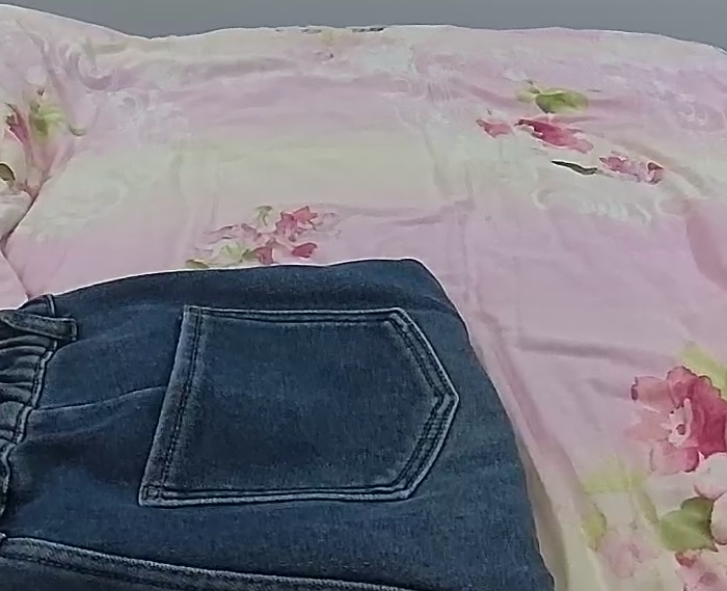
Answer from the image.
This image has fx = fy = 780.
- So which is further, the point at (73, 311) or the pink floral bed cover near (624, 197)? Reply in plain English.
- In this photo, of the point at (73, 311) and the pink floral bed cover near (624, 197), the more distant one is the pink floral bed cover near (624, 197).
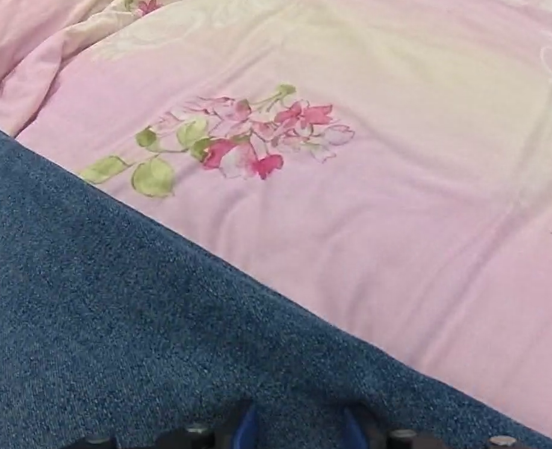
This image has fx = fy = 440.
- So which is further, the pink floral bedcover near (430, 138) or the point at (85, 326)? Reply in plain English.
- In this photo, of the pink floral bedcover near (430, 138) and the point at (85, 326), the more distant one is the pink floral bedcover near (430, 138).
